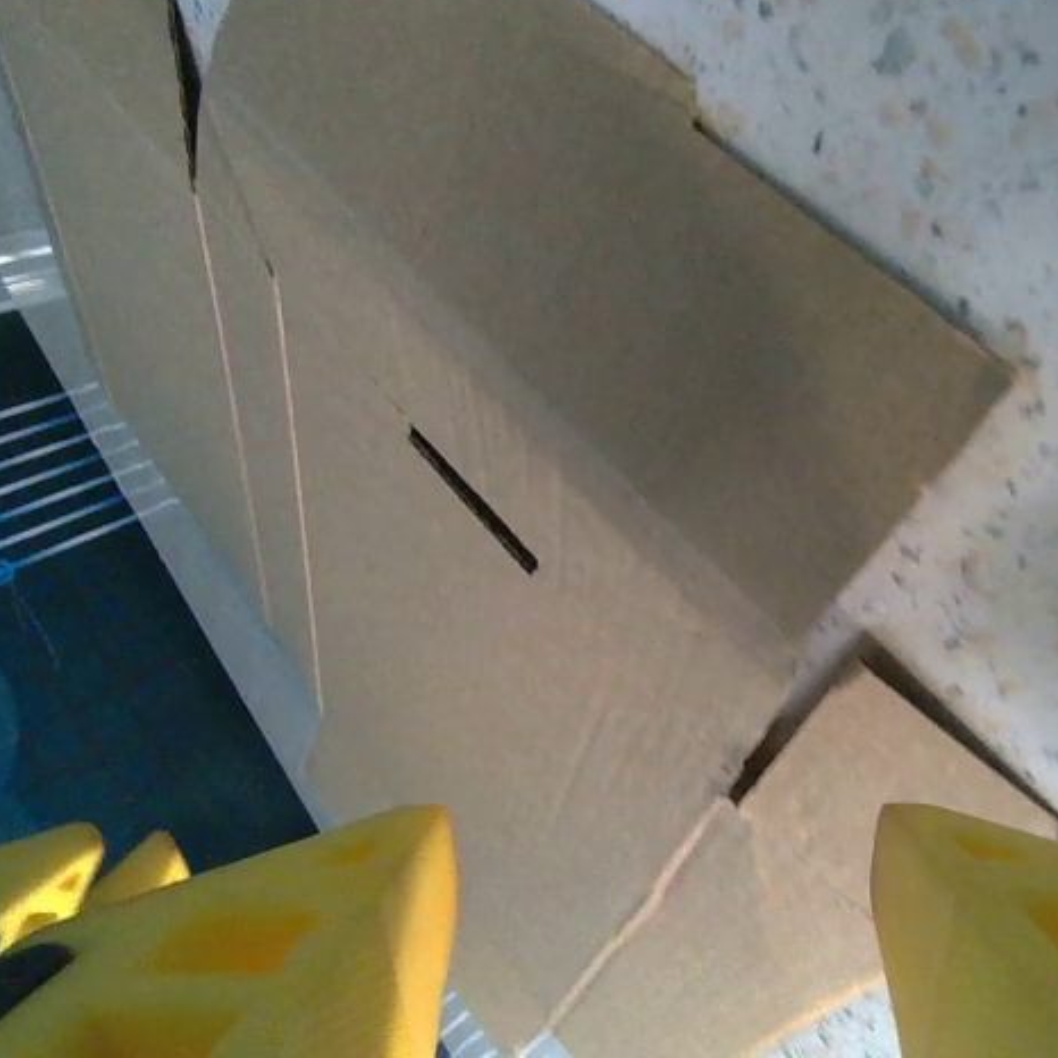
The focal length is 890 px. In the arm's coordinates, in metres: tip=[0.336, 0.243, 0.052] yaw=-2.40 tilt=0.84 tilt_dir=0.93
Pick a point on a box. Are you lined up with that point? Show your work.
Box: pixel (539, 421)
Where the gripper would land if it went straight down: (898, 664)
Error right in the image: about -0.075 m
Error up in the image: about 0.007 m
Image right, in the arm's axes = (cos(yaw), sin(yaw)) = (cos(-2.40), sin(-2.40)) = (-0.737, -0.675)
Image up, in the arm's axes = (-sin(yaw), cos(yaw)) = (0.675, -0.737)
Move = error right * image right + error up * image up = -0.075 * (-0.737, -0.675) + 0.007 * (0.675, -0.737) = (0.060, 0.045) m
New position = tip + move = (0.336, 0.243) + (0.060, 0.045) = (0.396, 0.288) m
Length of the move = sqrt(0.060^2 + 0.045^2) = 0.075 m
Lined up (within 0.02 m)? 0.075 >= 0.02, so no
